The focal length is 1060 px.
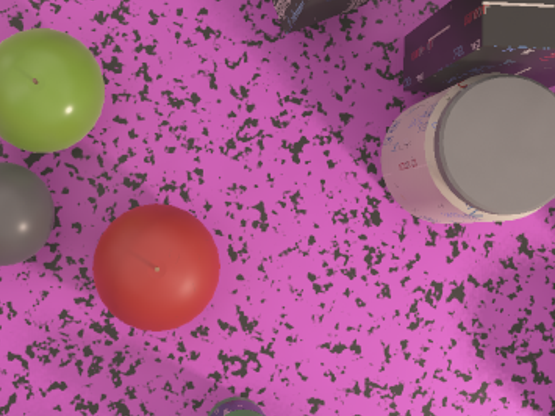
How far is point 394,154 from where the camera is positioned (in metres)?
0.692

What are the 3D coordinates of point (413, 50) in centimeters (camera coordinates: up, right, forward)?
(10.6, 9.1, 71.5)

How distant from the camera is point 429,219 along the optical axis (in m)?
0.721

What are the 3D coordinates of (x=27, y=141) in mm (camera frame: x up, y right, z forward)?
(41, -156, 656)

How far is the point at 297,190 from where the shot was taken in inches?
28.81

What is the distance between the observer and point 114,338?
714mm

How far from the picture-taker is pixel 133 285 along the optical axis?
64.5 centimetres

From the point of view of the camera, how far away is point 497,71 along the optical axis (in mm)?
647

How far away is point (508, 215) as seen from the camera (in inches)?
24.38

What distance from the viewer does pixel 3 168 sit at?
2.162 feet
